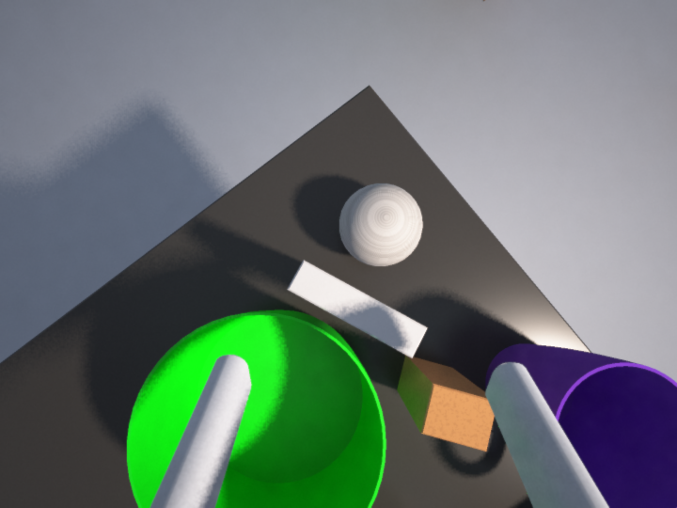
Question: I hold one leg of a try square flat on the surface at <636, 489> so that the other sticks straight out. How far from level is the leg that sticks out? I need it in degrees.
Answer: 2

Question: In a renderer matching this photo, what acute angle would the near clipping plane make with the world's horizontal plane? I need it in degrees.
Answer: 5

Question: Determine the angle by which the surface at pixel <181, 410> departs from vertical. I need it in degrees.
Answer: 5

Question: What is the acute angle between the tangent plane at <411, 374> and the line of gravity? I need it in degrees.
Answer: 0

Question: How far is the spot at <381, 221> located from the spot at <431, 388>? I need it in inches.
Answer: 3.8

